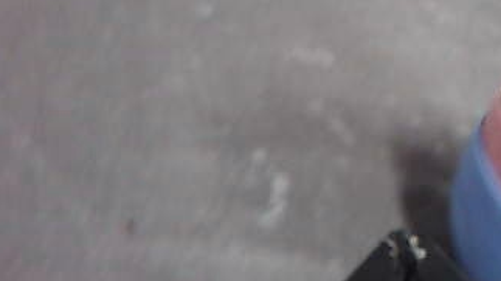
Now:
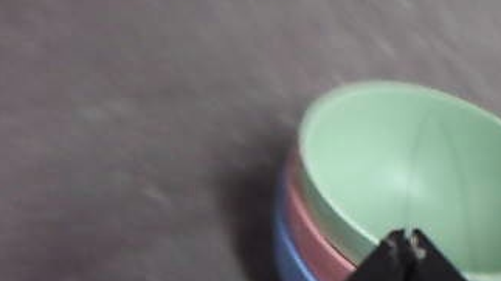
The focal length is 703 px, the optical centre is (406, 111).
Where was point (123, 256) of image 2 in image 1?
[305, 158]
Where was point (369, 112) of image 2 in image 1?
out of view
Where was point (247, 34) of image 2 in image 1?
[437, 56]
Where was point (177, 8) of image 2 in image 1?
[383, 16]
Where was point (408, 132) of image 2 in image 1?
out of view
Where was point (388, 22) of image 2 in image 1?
out of view
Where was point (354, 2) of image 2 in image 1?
out of view
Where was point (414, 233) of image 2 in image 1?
on the gripper
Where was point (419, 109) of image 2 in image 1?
out of view
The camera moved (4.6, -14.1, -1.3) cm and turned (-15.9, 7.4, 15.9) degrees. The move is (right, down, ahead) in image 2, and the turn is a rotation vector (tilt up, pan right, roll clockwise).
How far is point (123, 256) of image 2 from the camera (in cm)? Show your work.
In image 1: (305, 158)
Lens distortion: small
Corrected for the turn = (305, 158) rotated by (15.9, -7.4, -15.9) degrees = (198, 2)
Shift in y = 2 - 256 = -254 px
Pixels from centre = 2 - 111 = -109 px
Depth = (focal length * move down - pixels from centre * move ahead) / shift = (703 * (-14.1) - (-109) * (-1.3)) / (-254) = (-9912.3 - 141.7) / (-254) = -10054 / (-254) = 39.6 cm
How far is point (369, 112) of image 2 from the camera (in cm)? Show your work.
In image 1: out of view, so can't triangulate
Depth by eye ~ 41.3 cm
